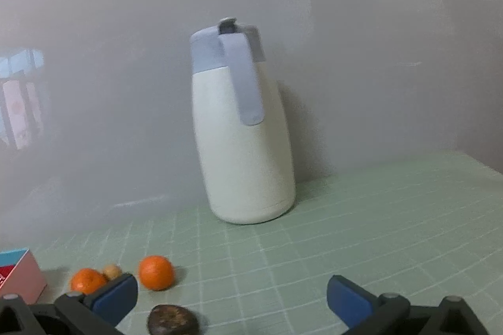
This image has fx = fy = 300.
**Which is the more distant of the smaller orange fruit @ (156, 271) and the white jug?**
the white jug

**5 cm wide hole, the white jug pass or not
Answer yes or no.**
no

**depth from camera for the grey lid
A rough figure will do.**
32 cm

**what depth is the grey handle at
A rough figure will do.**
28 cm

